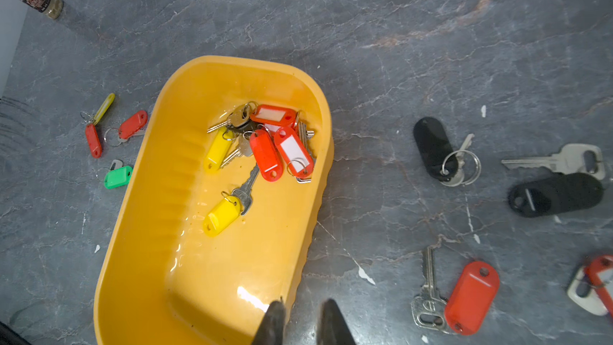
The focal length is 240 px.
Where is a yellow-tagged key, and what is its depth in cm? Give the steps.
Position in the image: (222, 216)
Edges: (205, 233), (238, 198)
Size in the image = √((238 - 205)² + (233 - 198)²) = 48 px
True size ≈ 5.1 cm
Depth = focal length · true size / size in the image = 240 · 5.1 / 48 = 25.5 cm
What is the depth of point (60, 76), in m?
0.40
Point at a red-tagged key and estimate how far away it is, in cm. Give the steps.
Position in the image: (478, 284)
Edges: (456, 331), (488, 264)
Size in the image = √((488 - 456)² + (331 - 264)²) = 74 px
True size ≈ 4.9 cm
Depth = focal length · true size / size in the image = 240 · 4.9 / 74 = 15.9 cm
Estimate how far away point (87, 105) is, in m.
0.36
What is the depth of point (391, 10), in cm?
22.3
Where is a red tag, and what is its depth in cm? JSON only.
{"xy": [267, 159], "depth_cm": 23.0}
